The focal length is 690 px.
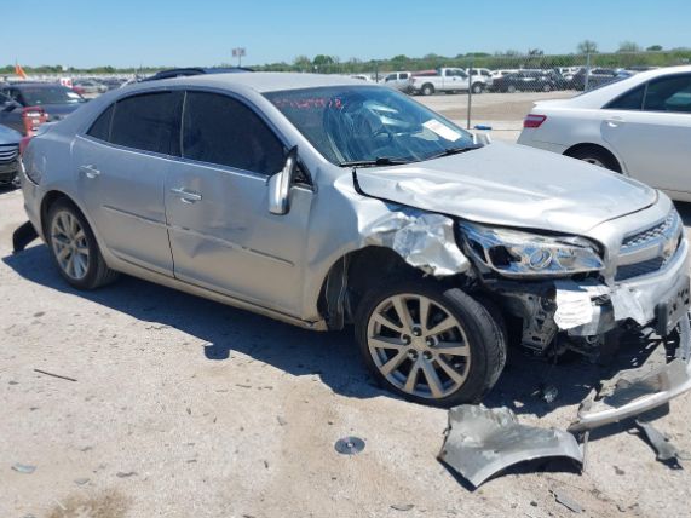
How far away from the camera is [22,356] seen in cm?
435

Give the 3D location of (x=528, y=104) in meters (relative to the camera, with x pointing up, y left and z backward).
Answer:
(6.28, -7.43, -27.79)

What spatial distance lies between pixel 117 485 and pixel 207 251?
1586 mm

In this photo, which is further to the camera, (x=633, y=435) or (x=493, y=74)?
(x=493, y=74)

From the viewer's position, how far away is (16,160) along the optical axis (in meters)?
9.43

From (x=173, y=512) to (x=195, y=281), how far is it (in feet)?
5.93

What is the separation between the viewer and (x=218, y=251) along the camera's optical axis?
13.6 ft

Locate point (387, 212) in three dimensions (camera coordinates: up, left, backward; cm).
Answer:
(24, -22, -348)

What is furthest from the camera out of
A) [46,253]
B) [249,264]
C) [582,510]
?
[46,253]

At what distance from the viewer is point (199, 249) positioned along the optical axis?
4265 mm

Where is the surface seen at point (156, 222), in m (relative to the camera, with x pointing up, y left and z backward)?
(0.24, 1.23, -4.48)

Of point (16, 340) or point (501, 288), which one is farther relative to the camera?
point (16, 340)

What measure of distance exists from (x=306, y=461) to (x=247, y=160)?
1.79 metres

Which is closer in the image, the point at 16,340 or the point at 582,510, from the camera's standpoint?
the point at 582,510

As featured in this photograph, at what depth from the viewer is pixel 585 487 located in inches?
115

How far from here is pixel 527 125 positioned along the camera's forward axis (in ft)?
25.2

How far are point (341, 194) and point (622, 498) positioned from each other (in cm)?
192

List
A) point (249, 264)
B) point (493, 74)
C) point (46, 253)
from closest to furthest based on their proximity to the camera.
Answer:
point (249, 264) < point (46, 253) < point (493, 74)

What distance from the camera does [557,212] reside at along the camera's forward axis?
3281 mm

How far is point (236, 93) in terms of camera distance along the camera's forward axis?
4.22m

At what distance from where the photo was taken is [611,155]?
7202 mm

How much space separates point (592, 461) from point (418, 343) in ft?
3.18

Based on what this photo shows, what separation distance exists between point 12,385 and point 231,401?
4.37 ft
